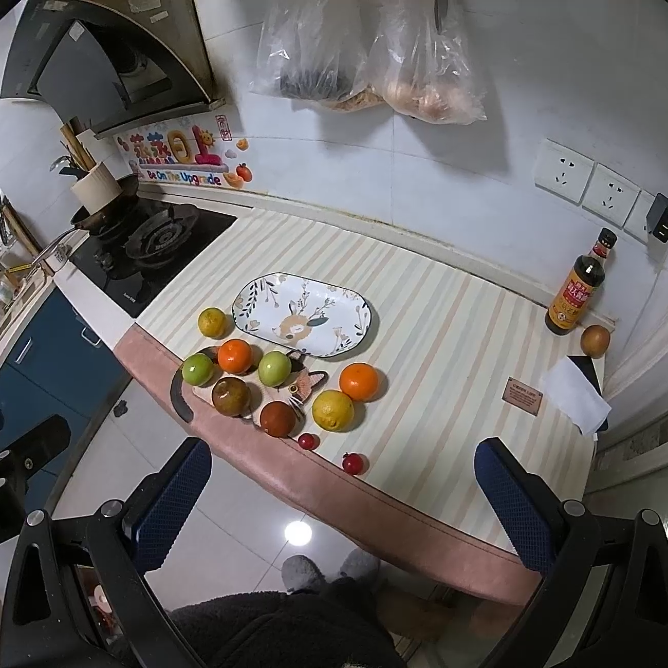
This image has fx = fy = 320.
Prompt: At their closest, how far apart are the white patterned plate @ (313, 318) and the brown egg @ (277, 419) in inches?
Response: 4.4 inches

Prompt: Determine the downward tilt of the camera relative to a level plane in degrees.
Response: 55°

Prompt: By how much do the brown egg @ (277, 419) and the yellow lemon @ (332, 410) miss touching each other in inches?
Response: 1.2 inches

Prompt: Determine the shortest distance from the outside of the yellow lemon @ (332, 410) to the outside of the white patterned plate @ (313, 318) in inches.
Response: 3.8 inches

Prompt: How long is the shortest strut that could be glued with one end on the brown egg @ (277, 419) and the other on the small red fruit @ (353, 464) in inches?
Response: 3.5 inches

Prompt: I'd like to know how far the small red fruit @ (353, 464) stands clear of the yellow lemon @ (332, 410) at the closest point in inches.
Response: 1.5 inches

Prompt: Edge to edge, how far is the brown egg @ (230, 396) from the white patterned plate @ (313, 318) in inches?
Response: 4.2 inches

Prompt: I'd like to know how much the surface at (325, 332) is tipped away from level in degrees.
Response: 2°

